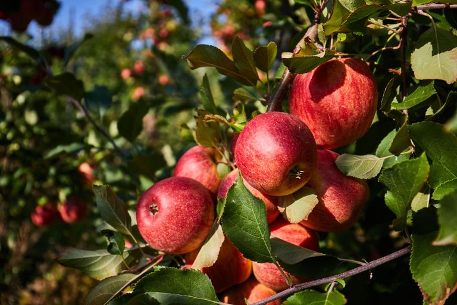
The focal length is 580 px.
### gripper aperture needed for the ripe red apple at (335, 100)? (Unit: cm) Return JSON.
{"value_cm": 7.4}

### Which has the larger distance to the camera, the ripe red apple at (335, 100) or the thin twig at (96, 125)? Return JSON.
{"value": "thin twig"}

